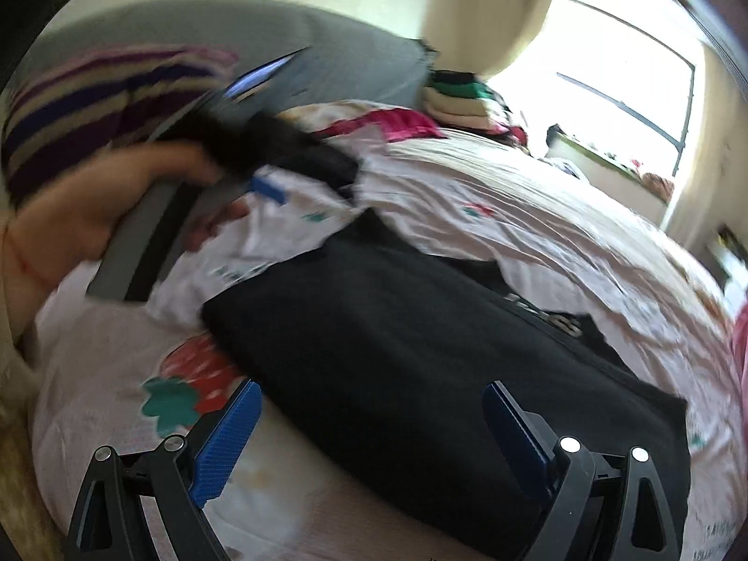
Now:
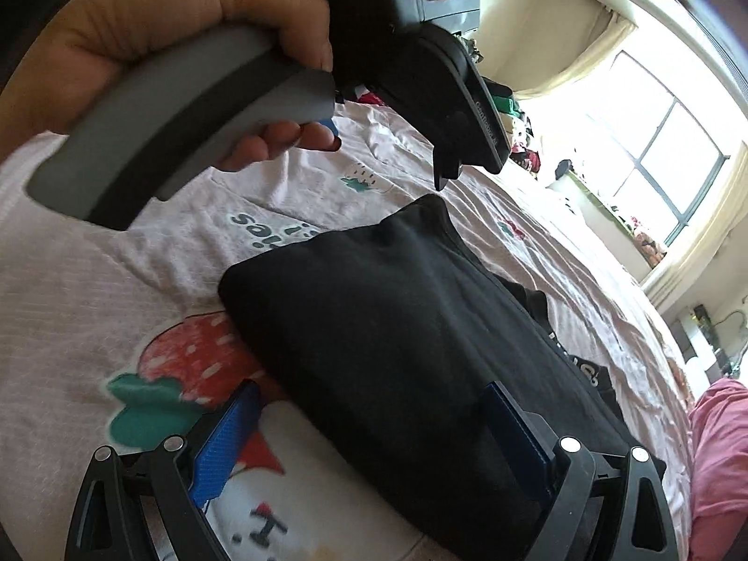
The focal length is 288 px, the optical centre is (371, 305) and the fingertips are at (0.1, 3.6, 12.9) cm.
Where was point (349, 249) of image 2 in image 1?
[292, 274]
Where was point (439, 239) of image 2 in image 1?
[378, 243]
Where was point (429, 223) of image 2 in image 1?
[366, 233]
